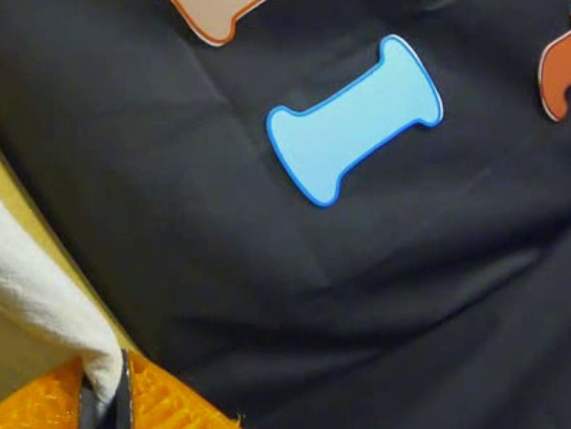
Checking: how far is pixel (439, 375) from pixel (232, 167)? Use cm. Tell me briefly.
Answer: I get 58.2cm.
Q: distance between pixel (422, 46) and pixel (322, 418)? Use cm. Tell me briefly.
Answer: 70.9cm
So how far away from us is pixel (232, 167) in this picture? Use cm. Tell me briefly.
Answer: Its depth is about 62.0cm.
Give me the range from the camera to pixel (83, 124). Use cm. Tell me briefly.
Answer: 54.7cm or so.
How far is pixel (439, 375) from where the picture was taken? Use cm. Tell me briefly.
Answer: Approximately 77.9cm.
